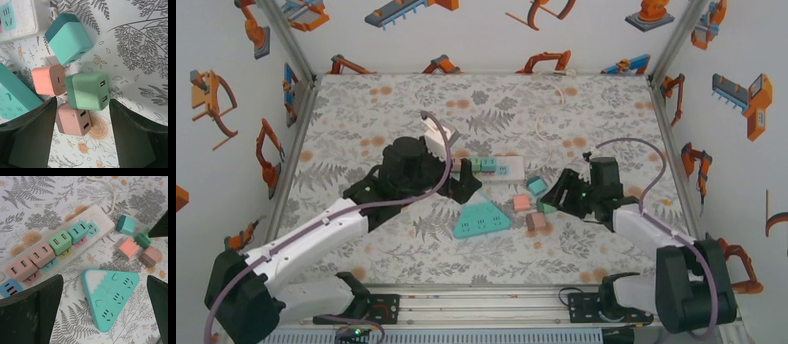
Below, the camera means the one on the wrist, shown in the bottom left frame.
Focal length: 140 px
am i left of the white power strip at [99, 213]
no

